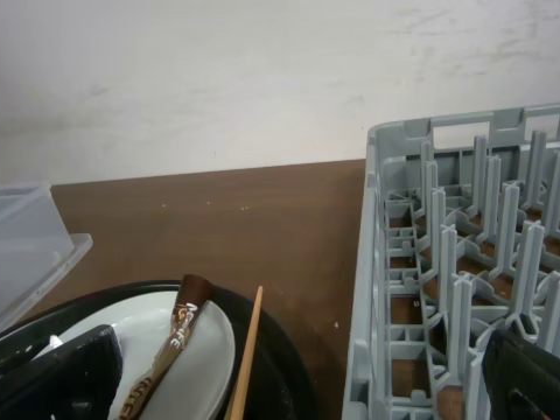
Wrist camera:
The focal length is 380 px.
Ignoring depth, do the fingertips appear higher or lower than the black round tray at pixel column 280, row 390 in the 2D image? higher
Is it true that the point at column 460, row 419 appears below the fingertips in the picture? yes
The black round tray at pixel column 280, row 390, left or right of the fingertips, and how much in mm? 12 millimetres left
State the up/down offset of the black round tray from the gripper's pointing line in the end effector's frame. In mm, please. 165 millimetres down
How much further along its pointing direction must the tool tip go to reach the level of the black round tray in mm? 125 millimetres
